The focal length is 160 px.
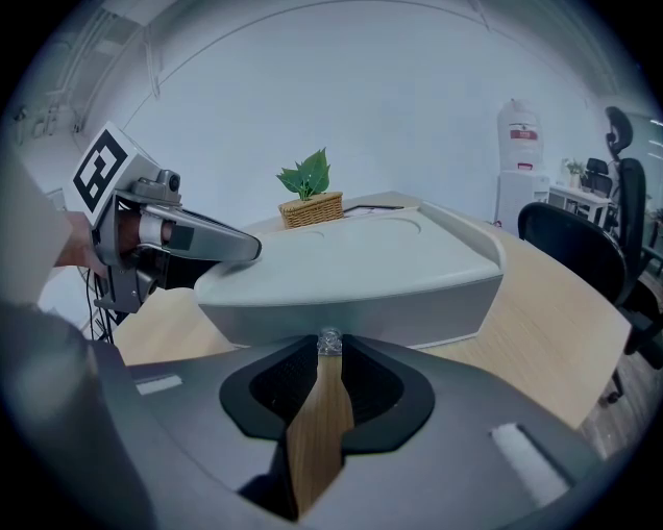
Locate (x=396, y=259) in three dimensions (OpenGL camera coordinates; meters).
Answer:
(0.045, 0.003, -0.103)

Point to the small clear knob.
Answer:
(328,344)

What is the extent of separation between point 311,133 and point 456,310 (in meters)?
0.969

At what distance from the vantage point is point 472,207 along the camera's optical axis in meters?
0.817

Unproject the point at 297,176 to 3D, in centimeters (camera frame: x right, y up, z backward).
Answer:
(-10.2, 26.6, -42.8)

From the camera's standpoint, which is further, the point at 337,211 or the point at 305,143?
the point at 305,143

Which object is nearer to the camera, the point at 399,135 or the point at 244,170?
the point at 399,135

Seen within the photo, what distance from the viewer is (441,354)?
10.1 centimetres

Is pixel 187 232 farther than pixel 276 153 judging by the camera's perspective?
No

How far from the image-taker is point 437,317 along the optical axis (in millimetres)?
90

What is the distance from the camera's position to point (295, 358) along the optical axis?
7.8cm

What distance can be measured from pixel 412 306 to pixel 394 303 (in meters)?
0.012

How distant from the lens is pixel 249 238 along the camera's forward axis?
0.136m

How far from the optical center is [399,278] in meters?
0.087

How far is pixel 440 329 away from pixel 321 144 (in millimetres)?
944

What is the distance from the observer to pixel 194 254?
0.104 m

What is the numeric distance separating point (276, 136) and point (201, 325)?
37.37 inches

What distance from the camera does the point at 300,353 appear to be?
0.084m
